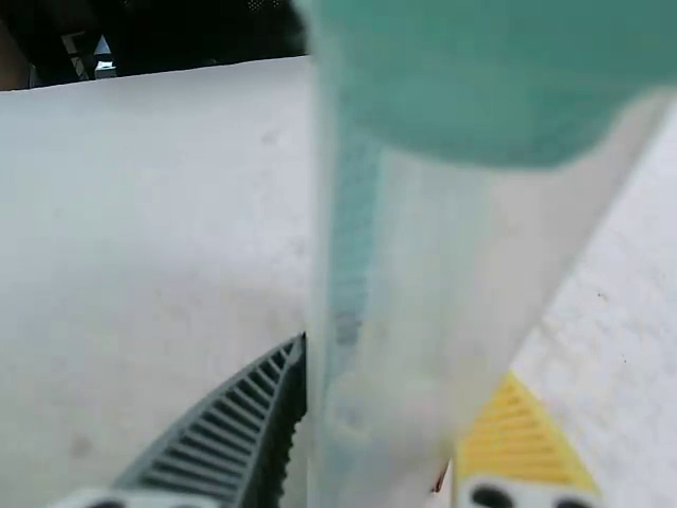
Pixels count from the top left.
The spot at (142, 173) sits 340 millimetres from the camera.
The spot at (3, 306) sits 264 millimetres from the camera.
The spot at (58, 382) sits 236 millimetres from the camera.
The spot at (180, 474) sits 81 millimetres from the camera.
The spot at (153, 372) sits 241 millimetres from the camera.
